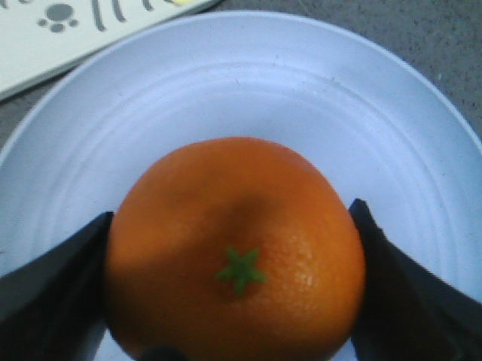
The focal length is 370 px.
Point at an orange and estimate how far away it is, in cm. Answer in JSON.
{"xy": [223, 202], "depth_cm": 8.5}
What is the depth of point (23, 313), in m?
0.07
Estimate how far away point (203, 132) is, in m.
0.19
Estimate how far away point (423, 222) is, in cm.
17.9
